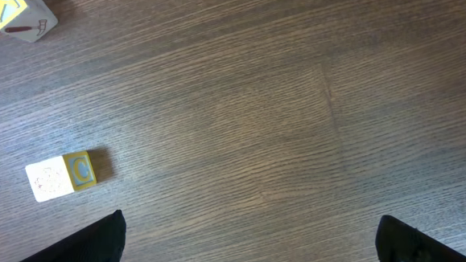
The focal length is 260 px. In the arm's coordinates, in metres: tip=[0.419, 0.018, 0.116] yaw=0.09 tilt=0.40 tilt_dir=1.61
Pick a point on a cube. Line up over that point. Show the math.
Cube: at (61, 175)
Where the gripper would land: (248, 168)
Error right in the image ≈ -0.141 m
Error up in the image ≈ -0.001 m
Image right, in the arm's axes = (cos(yaw), sin(yaw)) = (cos(0.09), sin(0.09)) = (0.996, 0.090)
Image up, in the arm's axes = (-sin(yaw), cos(yaw)) = (-0.090, 0.996)
Move = error right × image right + error up × image up = -0.141 × (0.996, 0.090) + (-0.001) × (-0.090, 0.996) = (-0.140, -0.014) m
New position = tip + move = (0.419, 0.018) + (-0.140, -0.014) = (0.279, 0.004) m
Distance to move = √((-0.140)² + (-0.014)²) = 0.141 m
Lined up before moving (within 0.02 m)? 0.141 ≥ 0.02, so no
